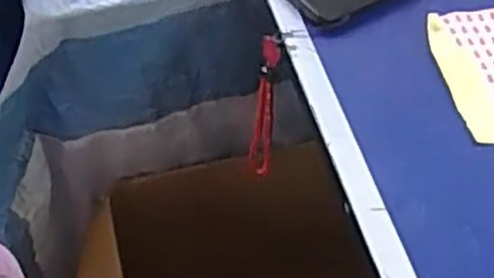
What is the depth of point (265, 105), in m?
0.610
